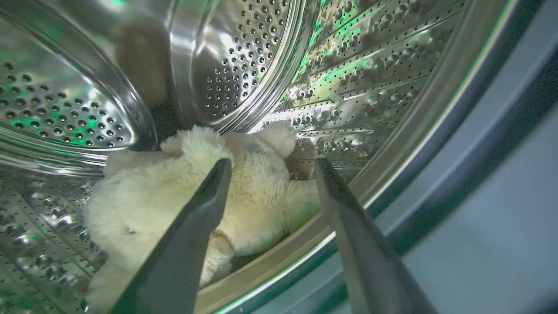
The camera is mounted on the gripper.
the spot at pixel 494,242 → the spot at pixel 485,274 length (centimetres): 1.6
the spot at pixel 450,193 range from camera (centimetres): 10.9
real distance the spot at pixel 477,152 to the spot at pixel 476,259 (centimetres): 5.2
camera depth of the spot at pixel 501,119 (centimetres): 9.1
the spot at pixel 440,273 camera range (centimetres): 10.7
